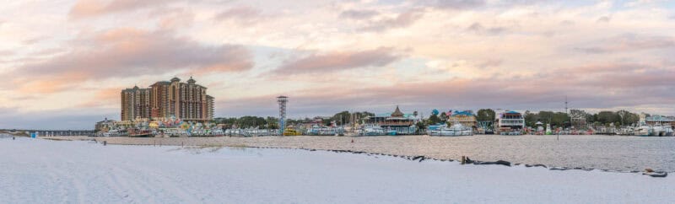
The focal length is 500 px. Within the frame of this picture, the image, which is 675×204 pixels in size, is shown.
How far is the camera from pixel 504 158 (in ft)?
160

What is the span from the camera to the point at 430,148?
74.1 m

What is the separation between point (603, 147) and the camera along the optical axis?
7500 cm

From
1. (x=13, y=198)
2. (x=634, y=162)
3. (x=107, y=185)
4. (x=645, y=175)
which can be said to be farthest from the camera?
(x=634, y=162)

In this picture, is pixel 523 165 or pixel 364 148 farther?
pixel 364 148

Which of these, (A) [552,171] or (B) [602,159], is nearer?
(A) [552,171]

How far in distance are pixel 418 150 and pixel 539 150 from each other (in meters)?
15.7

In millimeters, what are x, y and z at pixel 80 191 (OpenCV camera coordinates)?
(-7389, 2584, 14430)

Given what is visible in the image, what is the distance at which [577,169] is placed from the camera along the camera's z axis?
88.2ft

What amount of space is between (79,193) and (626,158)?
49326 millimetres

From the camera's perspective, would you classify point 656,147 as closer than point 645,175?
No

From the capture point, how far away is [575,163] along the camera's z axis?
137ft

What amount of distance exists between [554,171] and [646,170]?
5028 millimetres

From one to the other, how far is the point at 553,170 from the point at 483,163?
4.52 meters

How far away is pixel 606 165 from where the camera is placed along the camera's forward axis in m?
40.1

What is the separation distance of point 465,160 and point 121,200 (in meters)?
22.1

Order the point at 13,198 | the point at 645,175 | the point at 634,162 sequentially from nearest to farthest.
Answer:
the point at 13,198 → the point at 645,175 → the point at 634,162

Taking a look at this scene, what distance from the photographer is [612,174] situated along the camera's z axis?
24.6m

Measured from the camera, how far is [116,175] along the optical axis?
19.0 meters

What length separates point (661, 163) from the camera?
42.1 metres

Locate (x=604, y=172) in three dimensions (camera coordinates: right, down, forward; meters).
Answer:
(13.51, 3.57, 25.39)

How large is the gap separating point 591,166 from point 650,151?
30381 millimetres

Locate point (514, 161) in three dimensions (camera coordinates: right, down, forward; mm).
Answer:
(15997, 5383, 45406)
